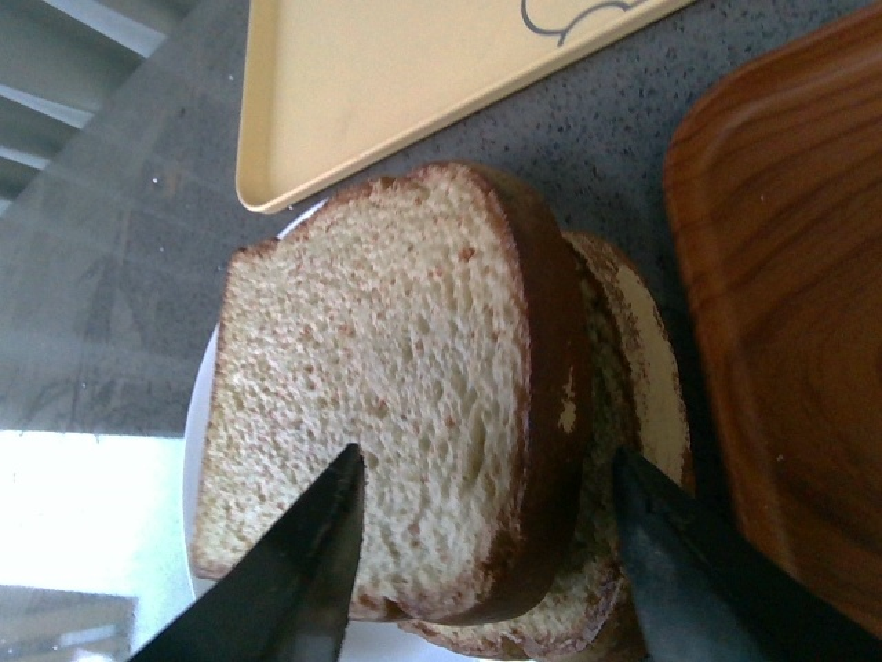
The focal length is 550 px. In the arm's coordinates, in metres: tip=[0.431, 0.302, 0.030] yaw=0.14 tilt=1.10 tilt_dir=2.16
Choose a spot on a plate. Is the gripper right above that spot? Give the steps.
Plate: at (773, 166)
Where the gripper would land: (485, 460)
Gap right in the image ≈ 0.051 m
Gap up in the image ≈ 0.084 m
Image right, in the arm's axes = (cos(yaw), sin(yaw)) = (cos(0.14), sin(0.14)) = (0.990, 0.140)
Image up, in the arm's axes = (-sin(yaw), cos(yaw)) = (-0.140, 0.990)
Move = gap right · image right + gap up · image up = 0.051 · (0.990, 0.140) + 0.084 · (-0.140, 0.990) = (0.039, 0.090) m
Goal = tip + move = (0.431, 0.302) + (0.039, 0.090) = (0.470, 0.392) m
Length of the move = √(0.039² + 0.090²) = 0.098 m
Lined up (within 0.02 m)? 0.098 ≥ 0.02, so no
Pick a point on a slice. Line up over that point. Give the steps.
Slice: at (400, 330)
Where the gripper would land: (485, 460)
Gap right in the image ≈ -0.021 m
Gap up in the image ≈ 0.031 m
Image right, in the arm's axes = (cos(yaw), sin(yaw)) = (cos(0.14), sin(0.14)) = (0.990, 0.140)
Image up, in the arm's axes = (-sin(yaw), cos(yaw)) = (-0.140, 0.990)
Move = gap right · image right + gap up · image up = -0.021 · (0.990, 0.140) + 0.031 · (-0.140, 0.990) = (-0.025, 0.028) m
Goal = tip + move = (0.431, 0.302) + (-0.025, 0.028) = (0.406, 0.330) m
Length of the move = √((-0.025)² + 0.028²) = 0.038 m
Lined up before the move (within 0.02 m)? 0.038 ≥ 0.02, so no
